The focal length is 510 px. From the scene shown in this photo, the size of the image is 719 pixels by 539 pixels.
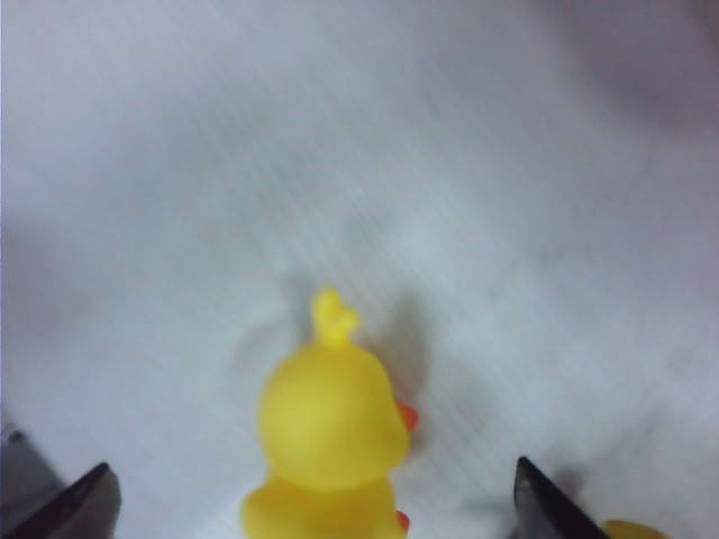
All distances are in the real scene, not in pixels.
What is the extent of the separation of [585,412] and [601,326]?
0.96 inches

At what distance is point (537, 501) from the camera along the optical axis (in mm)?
89

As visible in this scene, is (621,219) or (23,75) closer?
(621,219)

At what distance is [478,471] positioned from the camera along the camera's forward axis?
0.15 m

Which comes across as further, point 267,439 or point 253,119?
point 253,119

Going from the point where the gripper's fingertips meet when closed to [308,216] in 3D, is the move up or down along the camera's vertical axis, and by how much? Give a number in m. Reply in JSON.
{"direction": "up", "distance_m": 0.053}

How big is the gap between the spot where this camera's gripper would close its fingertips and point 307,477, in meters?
0.03

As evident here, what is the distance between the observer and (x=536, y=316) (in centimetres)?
14.5

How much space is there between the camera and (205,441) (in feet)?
0.52

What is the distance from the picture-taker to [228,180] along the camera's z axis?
0.519 feet

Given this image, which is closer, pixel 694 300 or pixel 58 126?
pixel 694 300

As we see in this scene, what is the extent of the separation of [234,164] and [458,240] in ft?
0.24

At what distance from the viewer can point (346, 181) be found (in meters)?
0.15

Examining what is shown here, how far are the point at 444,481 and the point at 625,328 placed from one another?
0.218 feet

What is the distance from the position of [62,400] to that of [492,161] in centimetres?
15.3

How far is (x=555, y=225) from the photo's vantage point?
145 millimetres

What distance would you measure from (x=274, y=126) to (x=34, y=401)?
0.12 meters

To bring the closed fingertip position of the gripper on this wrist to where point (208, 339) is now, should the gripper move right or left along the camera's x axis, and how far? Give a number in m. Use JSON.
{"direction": "left", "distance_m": 0.040}

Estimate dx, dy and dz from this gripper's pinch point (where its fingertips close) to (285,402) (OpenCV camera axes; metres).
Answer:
(-0.011, -0.004, 0.029)

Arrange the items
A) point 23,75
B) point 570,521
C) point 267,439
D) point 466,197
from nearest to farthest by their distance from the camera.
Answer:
point 570,521 < point 267,439 < point 466,197 < point 23,75

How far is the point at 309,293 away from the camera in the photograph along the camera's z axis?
154 millimetres

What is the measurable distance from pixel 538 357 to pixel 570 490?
0.122 ft

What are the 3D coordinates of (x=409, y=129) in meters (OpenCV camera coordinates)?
(0.013, -0.041, 0.151)

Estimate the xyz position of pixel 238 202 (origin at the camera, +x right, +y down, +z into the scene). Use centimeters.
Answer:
(-3.9, -2.0, 15.7)

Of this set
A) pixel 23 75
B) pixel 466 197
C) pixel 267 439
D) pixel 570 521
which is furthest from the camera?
pixel 23 75

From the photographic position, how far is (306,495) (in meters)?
0.12

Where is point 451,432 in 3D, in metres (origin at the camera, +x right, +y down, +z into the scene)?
(0.024, 0.047, 0.147)
